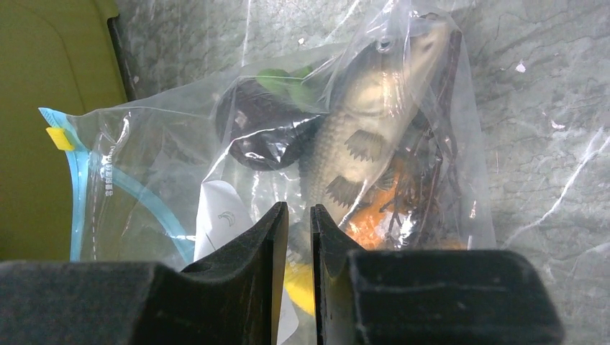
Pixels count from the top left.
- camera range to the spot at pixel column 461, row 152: 18.8 centimetres
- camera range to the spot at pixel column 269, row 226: 11.1 centimetres
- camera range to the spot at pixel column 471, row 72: 17.3 centimetres
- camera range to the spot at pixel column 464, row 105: 17.9 centimetres
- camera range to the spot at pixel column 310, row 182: 20.8 centimetres
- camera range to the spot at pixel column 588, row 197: 16.5 centimetres
